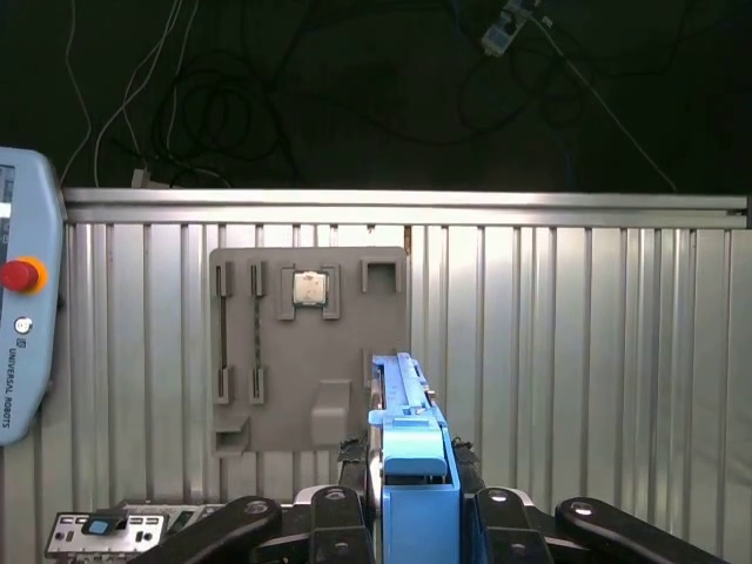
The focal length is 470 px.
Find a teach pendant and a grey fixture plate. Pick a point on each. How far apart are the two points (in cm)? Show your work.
Teach pendant: at (24, 307), depth ≈ 45.3 cm
Grey fixture plate: at (308, 354), depth ≈ 49.0 cm
Gap across the image ≈ 28.0 cm
Depth gap = 49.0 − 45.3 = 3.7 cm
Total distance = √(gap across the image² + depth gap²) = √(28.0² + 3.7²) = 28.2 cm
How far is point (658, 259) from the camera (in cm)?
51.0
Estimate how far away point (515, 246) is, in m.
0.504
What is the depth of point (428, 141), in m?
1.307
